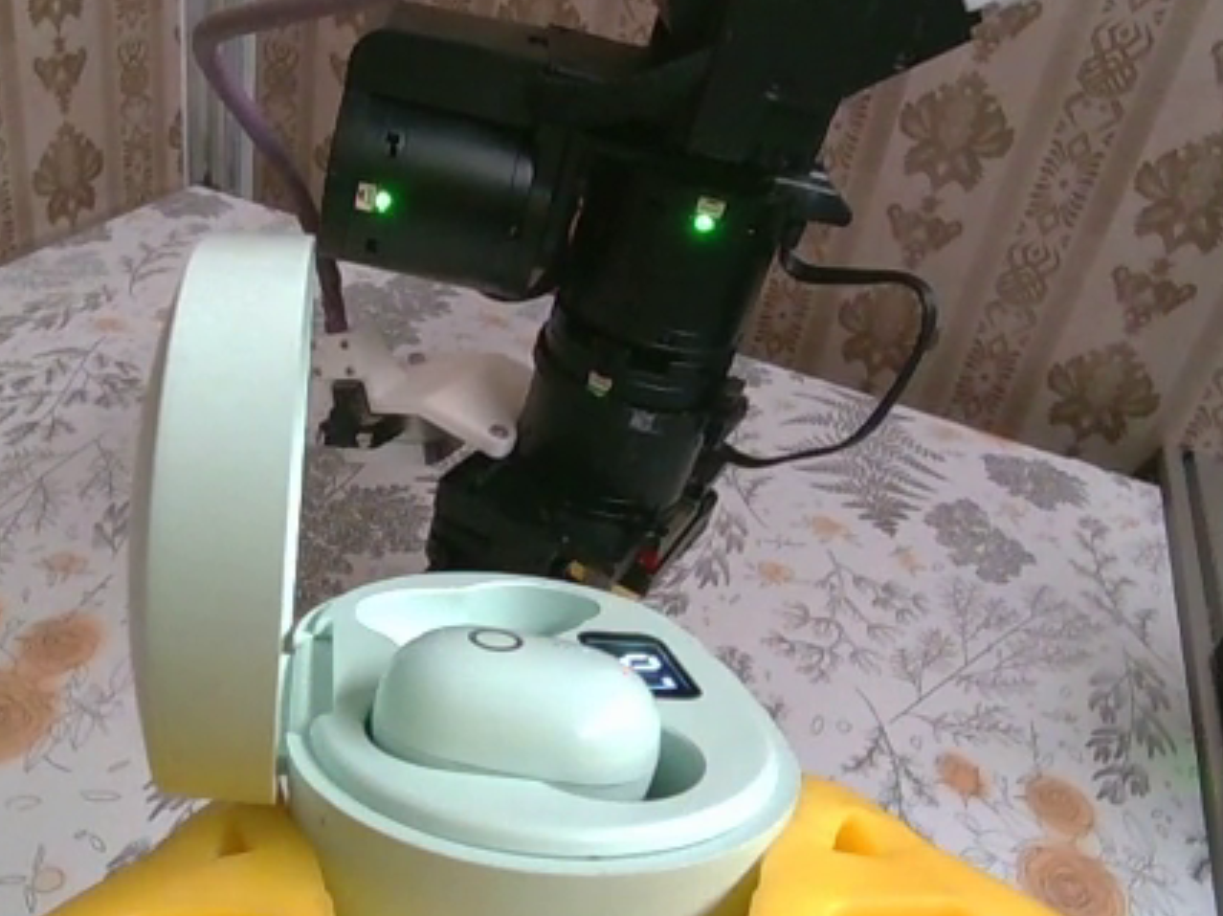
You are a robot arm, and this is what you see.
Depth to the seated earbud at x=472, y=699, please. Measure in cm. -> 7.6cm
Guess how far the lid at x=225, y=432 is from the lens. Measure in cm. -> 6.5cm
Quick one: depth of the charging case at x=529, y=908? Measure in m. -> 0.069m
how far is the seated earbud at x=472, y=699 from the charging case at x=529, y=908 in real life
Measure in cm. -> 1.4cm
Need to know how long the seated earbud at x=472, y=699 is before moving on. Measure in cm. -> 2.0cm
